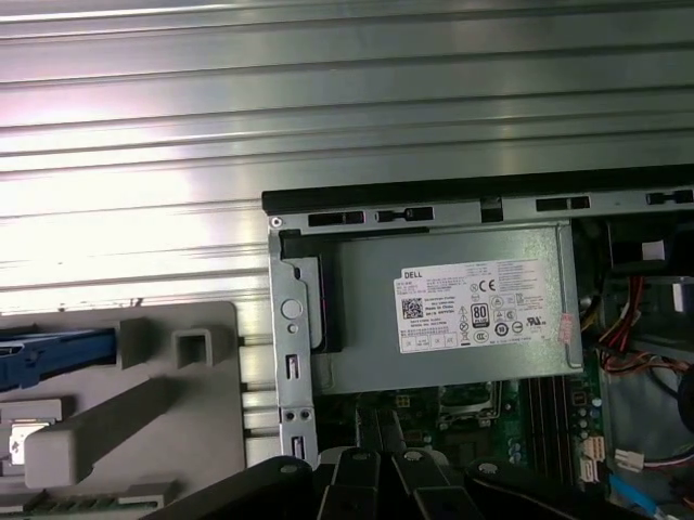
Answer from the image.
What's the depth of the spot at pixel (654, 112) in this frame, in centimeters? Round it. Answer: 39 cm
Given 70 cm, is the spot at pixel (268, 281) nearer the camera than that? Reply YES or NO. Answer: YES
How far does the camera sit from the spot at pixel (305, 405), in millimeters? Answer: 198 mm
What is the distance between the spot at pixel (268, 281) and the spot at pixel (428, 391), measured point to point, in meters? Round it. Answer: 0.16 m
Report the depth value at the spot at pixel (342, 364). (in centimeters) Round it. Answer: 21 cm
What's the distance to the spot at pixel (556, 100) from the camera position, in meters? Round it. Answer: 0.38 m
